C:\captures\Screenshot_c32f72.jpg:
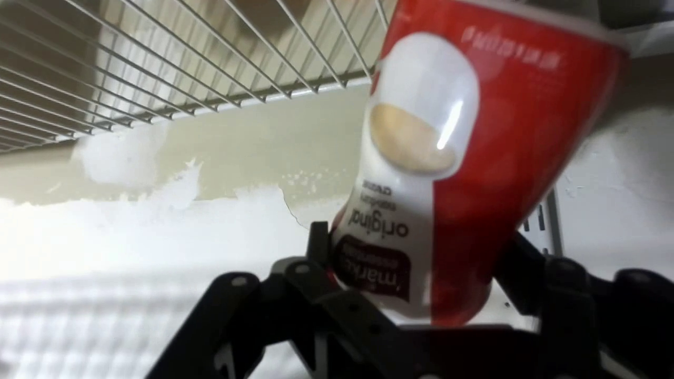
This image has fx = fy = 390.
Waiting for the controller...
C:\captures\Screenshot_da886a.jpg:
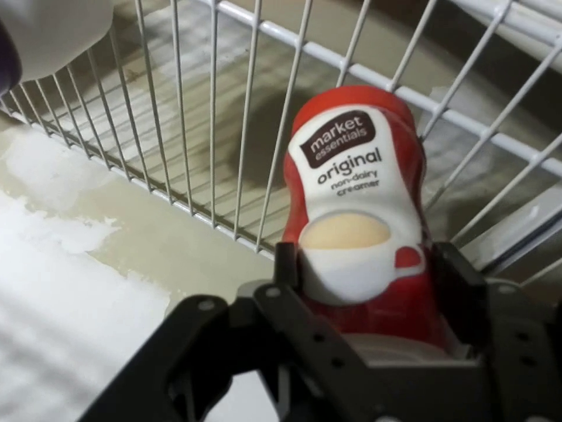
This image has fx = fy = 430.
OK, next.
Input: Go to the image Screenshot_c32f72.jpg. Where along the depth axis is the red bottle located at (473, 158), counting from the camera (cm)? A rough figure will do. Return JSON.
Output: {"result_cm": 11}
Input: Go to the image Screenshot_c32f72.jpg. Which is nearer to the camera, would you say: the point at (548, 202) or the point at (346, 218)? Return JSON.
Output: {"result": "point at (346, 218)"}
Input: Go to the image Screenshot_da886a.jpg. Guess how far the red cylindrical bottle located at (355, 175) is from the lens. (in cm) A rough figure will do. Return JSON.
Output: {"result_cm": 17}
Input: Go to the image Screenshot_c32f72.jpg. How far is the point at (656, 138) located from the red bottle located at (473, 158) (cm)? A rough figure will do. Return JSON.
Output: {"result_cm": 23}
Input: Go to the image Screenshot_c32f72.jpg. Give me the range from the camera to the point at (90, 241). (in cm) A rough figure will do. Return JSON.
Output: {"result_cm": 43}
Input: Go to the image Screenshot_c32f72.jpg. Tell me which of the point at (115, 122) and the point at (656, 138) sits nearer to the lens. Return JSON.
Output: {"result": "point at (656, 138)"}
